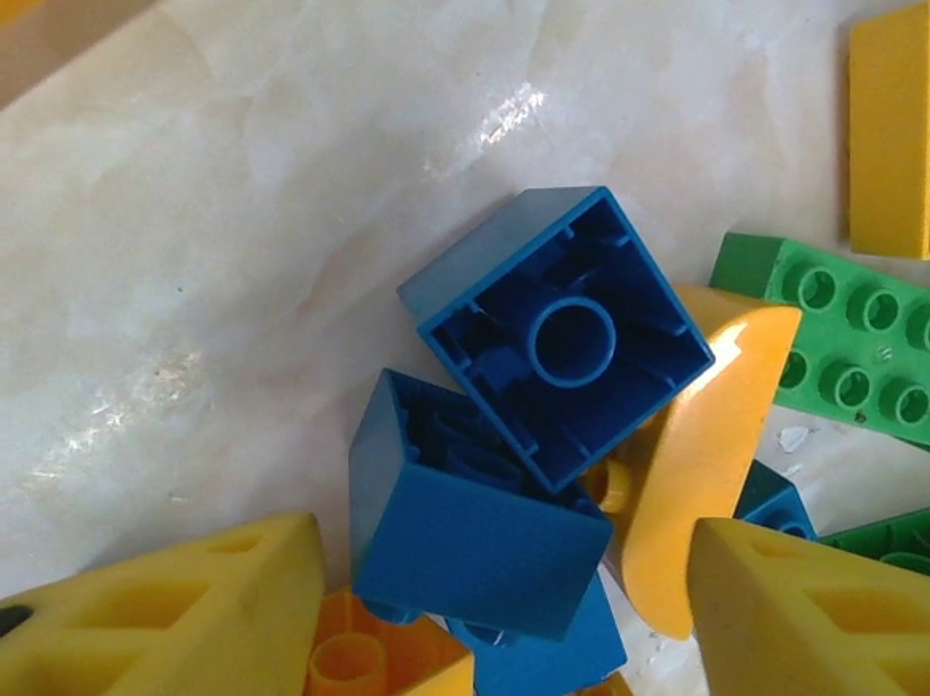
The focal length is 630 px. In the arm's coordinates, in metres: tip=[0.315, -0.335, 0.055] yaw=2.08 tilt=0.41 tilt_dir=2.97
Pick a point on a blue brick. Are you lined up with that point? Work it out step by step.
Blue brick: at (523, 348)
Going straight down, the gripper lands at: (506, 547)
Offset right in the image ≈ 0.002 m
Offset up in the image ≈ 0.030 m
Image right, in the arm's axes = (cos(yaw), sin(yaw)) = (cos(2.08), sin(2.08)) = (-0.487, 0.873)
Image up, in the arm's axes = (-sin(yaw), cos(yaw)) = (-0.873, -0.487)
Move = offset right * image right + offset up * image up = 0.002 * (-0.487, 0.873) + 0.030 * (-0.873, -0.487) = (-0.027, -0.013) m
Target = tip + move = (0.315, -0.335) + (-0.027, -0.013) = (0.288, -0.348) m
Length of the move = sqrt((-0.027)^2 + (-0.013)^2) = 0.030 m
Lined up (within 0.02 m)? 0.030 >= 0.02, so no
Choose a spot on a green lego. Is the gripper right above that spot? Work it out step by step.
Green lego: at (900, 359)
Going straight down, the gripper lands at: (506, 547)
Offset right in the image ≈ 0.089 m
Offset up in the image ≈ 0.020 m
Image right, in the arm's axes = (cos(yaw), sin(yaw)) = (cos(2.08), sin(2.08)) = (-0.487, 0.873)
Image up, in the arm's axes = (-sin(yaw), cos(yaw)) = (-0.873, -0.487)
Move = offset right * image right + offset up * image up = 0.089 * (-0.487, 0.873) + 0.020 * (-0.873, -0.487) = (-0.061, 0.068) m
Target = tip + move = (0.315, -0.335) + (-0.061, 0.068) = (0.254, -0.267) m
Length of the move = sqrt((-0.061)^2 + 0.068^2) = 0.091 m
Lined up (within 0.02 m)? 0.091 >= 0.02, so no
